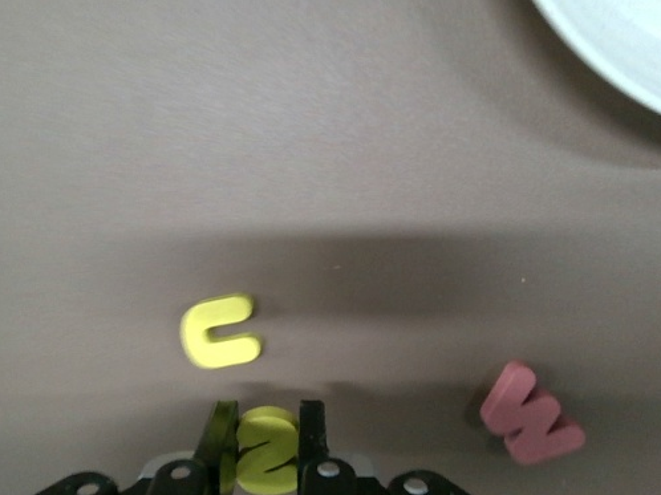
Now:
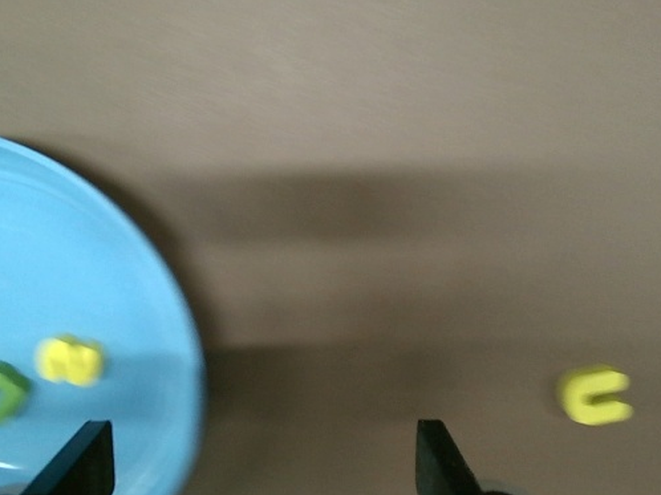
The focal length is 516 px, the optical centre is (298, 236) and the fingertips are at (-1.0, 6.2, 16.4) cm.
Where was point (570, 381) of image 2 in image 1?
[192, 312]
